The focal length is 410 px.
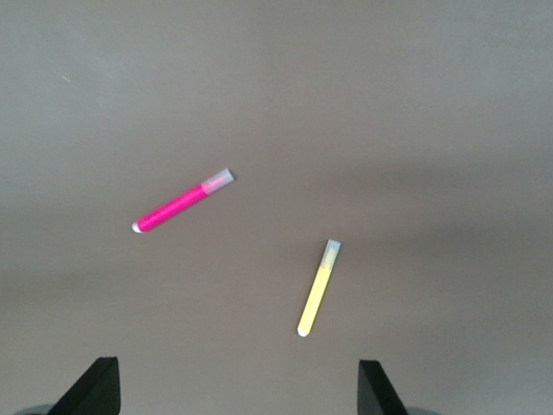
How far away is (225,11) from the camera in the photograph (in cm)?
43.0

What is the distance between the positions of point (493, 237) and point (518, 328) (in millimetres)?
138

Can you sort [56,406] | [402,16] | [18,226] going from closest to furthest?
[56,406] < [402,16] < [18,226]

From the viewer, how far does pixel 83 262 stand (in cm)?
49.5

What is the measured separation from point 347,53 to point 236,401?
0.467 meters

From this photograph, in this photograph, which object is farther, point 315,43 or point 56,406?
point 315,43

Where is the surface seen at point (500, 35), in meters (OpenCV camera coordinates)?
(0.240, -0.185, 0.442)

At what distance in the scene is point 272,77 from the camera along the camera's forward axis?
0.447 metres

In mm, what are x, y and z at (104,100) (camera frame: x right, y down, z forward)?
(-191, -119, 449)

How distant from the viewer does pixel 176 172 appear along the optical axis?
47.1cm

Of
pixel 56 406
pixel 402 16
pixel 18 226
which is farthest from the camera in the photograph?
pixel 18 226

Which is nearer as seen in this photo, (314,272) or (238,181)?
(238,181)

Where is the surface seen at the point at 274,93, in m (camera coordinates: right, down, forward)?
(-0.002, -0.125, 0.452)

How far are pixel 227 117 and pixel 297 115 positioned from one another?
0.258 feet

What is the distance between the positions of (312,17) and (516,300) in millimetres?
429

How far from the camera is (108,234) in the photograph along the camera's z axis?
0.487 metres

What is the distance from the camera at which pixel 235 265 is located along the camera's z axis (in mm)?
501

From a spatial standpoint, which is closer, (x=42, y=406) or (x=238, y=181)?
(x=238, y=181)

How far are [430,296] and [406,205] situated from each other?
126 millimetres

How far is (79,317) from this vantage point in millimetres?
513

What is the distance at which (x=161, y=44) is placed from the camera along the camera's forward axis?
1.432 ft

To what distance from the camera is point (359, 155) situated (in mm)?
470

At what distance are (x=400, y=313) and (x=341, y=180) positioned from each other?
193 mm
